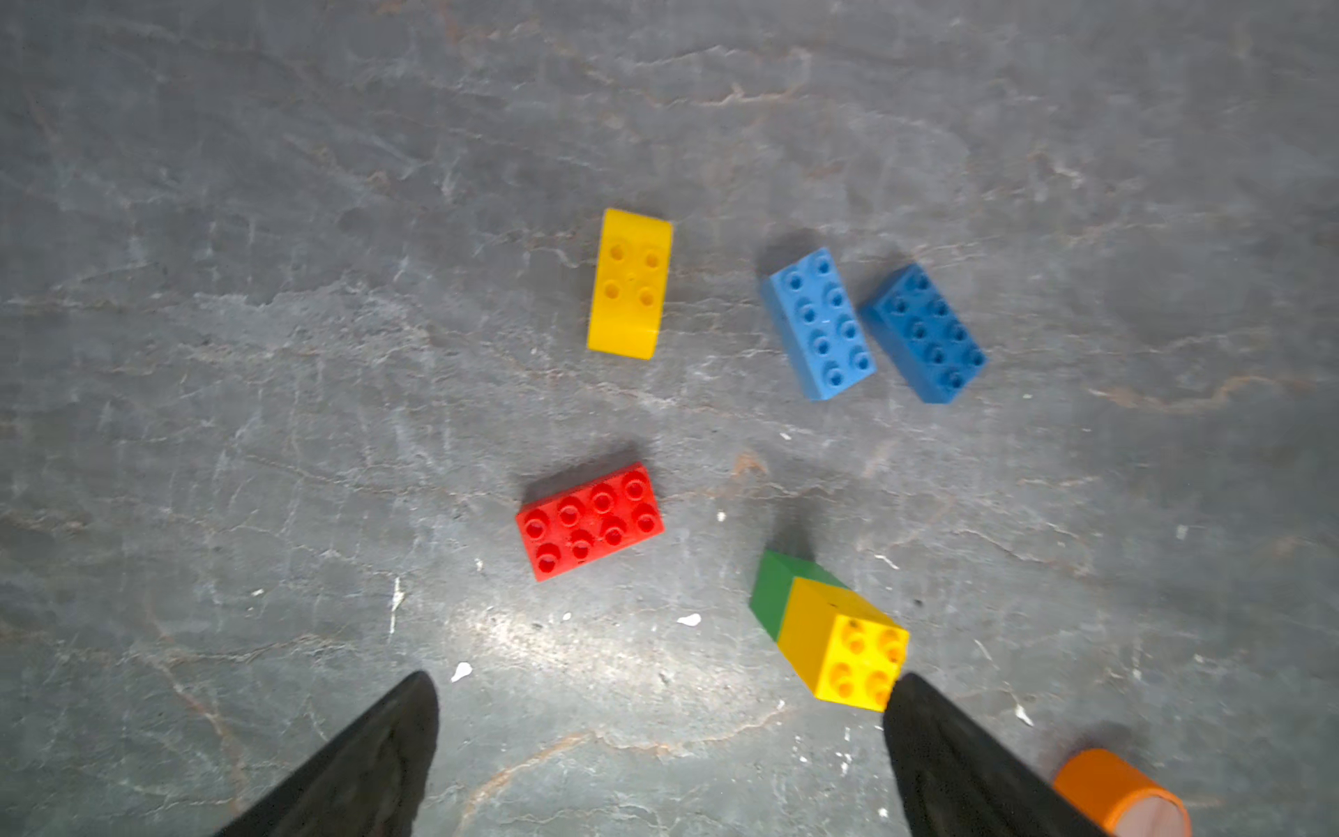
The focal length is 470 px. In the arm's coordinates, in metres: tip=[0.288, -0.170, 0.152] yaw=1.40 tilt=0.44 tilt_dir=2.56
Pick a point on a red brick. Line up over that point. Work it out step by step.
Red brick: at (590, 521)
Going straight down, the gripper lands at: (615, 523)
Offset right in the image ~ -0.011 m
Offset up in the image ~ 0.000 m
Image right, in the arm's axes = (cos(yaw), sin(yaw)) = (cos(1.40), sin(1.40)) = (0.170, 0.985)
Image up, in the arm's axes = (-sin(yaw), cos(yaw)) = (-0.985, 0.170)
Move = offset right * image right + offset up * image up = -0.011 * (0.170, 0.985) + 0.000 * (-0.985, 0.170) = (-0.002, -0.011) m
Target = tip + move = (0.288, -0.170) + (-0.002, -0.011) = (0.286, -0.181) m
Distance to move = sqrt((-0.002)**2 + (-0.011)**2) = 0.011 m
Lined up before moving (within 0.02 m)? 0.011 < 0.02, so yes
